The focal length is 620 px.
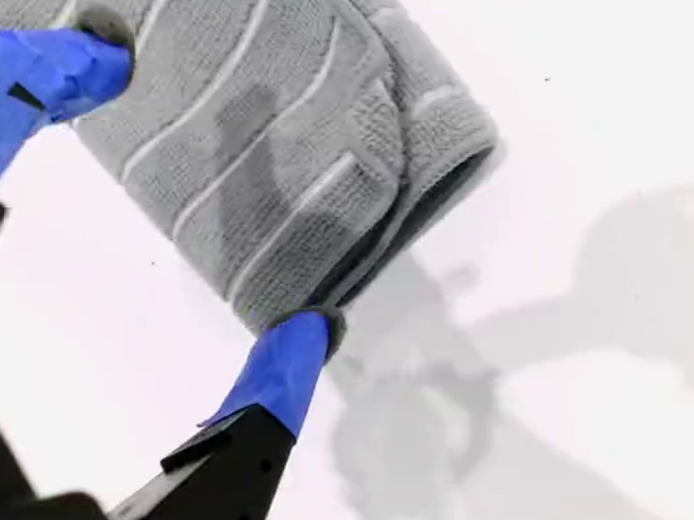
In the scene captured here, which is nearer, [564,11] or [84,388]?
[564,11]

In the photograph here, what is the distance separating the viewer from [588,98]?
142 mm

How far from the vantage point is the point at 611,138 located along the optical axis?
143 millimetres

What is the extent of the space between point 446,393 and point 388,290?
3.6cm

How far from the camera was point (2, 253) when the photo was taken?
0.676 ft

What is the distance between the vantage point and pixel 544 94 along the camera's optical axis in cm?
14.5

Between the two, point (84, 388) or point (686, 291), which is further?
point (84, 388)

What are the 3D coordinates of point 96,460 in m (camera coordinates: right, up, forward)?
(-0.087, -0.069, 0.219)

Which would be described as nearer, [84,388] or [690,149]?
[690,149]

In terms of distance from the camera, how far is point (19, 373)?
21.9 cm

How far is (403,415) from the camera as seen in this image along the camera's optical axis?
18.6 centimetres

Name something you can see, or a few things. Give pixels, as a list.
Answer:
- towel (269, 101)

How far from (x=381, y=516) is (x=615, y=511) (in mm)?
71

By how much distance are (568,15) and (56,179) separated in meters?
0.15

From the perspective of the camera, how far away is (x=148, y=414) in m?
0.21

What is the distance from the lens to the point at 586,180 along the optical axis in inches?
5.81

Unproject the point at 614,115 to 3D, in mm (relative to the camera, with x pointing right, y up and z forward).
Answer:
(62, 34, 141)

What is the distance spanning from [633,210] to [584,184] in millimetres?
13
